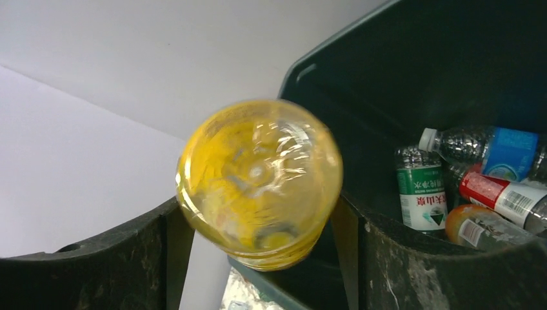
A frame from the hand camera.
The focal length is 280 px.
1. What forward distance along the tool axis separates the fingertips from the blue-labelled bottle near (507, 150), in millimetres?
The blue-labelled bottle near (507, 150): 125 millimetres.
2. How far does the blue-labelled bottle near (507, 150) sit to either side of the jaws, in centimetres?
Should be 27.6 centimetres right.
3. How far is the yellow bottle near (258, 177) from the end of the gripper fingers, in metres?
About 0.044 metres.
